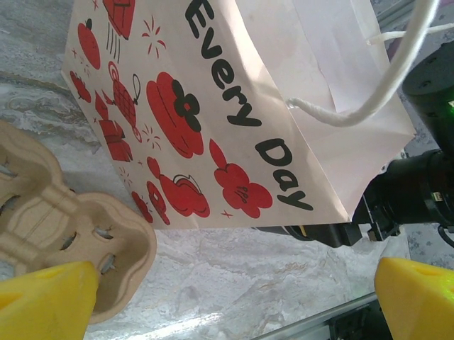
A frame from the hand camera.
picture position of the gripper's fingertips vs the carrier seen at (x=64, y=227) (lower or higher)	lower
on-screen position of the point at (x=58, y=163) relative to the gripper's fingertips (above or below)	above
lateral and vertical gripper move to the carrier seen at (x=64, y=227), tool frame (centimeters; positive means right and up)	(-15.2, -8.2)
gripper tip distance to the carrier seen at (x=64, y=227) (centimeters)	21.7
